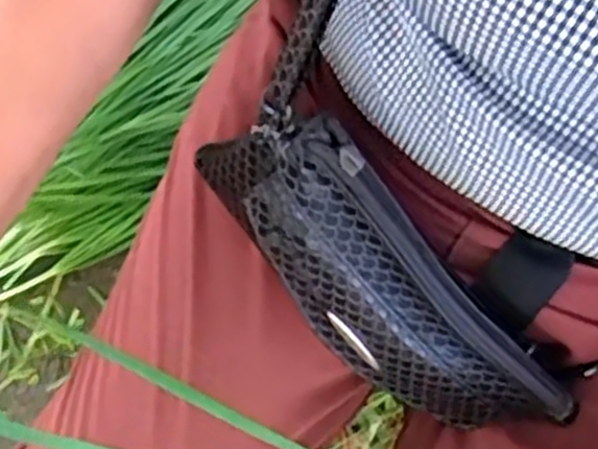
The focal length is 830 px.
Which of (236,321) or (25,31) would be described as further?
(236,321)

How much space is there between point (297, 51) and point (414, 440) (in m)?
0.237

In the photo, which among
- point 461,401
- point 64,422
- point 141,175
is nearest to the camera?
point 461,401

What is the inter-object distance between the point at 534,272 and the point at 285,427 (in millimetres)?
154

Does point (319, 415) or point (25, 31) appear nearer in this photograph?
point (25, 31)

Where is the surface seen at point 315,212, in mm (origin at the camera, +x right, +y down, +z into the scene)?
(7, -5, 330)

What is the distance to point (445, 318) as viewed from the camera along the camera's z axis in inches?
13.73

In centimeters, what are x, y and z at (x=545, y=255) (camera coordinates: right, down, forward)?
(10.8, 1.4, 35.7)

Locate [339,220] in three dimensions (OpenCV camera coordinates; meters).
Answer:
(0.017, -0.001, 0.332)

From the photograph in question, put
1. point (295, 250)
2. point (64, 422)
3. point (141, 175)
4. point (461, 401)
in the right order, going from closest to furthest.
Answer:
1. point (295, 250)
2. point (461, 401)
3. point (64, 422)
4. point (141, 175)

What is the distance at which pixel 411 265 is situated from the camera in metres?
0.337

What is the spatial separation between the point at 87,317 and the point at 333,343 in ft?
1.751

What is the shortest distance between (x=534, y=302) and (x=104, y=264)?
23.06 inches

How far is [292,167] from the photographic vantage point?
320 millimetres

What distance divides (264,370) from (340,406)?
0.065 m

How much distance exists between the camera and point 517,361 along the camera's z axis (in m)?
0.363

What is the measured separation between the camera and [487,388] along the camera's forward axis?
37.4cm

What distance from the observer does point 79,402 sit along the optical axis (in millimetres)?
427

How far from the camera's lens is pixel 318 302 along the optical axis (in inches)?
14.19

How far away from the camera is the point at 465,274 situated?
38.2 centimetres

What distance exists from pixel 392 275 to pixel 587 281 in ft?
0.298

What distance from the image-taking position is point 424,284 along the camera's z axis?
34.0 cm

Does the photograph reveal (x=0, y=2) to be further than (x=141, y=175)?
No
